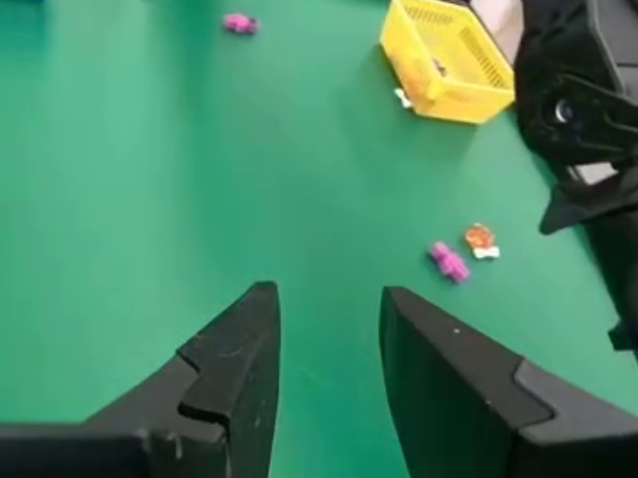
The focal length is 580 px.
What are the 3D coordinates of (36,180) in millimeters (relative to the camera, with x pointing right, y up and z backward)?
(-185, 38, -362)

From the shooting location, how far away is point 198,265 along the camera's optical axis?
37.5cm

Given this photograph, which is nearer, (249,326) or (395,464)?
(249,326)

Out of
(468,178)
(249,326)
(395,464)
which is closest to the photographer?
(249,326)

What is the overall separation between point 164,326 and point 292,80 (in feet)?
0.98

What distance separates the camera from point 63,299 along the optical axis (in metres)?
0.32

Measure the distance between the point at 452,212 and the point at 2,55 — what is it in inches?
15.49

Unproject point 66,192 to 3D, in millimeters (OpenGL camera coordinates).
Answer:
(-166, 30, -366)

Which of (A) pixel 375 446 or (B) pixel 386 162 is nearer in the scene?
(A) pixel 375 446

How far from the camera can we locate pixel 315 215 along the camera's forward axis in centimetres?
45.0

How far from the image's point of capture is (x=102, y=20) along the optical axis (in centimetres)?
48.4

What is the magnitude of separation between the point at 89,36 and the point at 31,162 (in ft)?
0.51

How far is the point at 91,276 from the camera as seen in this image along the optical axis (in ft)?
1.10

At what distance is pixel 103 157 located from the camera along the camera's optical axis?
0.40 m

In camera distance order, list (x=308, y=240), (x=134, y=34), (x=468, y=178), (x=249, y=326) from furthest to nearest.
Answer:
(x=468, y=178), (x=134, y=34), (x=308, y=240), (x=249, y=326)

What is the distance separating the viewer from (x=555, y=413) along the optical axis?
64mm

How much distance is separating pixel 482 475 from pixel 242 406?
28mm

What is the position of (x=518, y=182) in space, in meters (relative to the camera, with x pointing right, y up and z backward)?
(0.202, 0.059, -0.600)

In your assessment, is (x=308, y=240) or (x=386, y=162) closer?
(x=308, y=240)

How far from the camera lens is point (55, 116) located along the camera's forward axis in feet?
1.31

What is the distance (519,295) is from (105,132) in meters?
0.35

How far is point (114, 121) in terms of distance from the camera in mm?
422

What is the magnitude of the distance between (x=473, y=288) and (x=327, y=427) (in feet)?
0.63
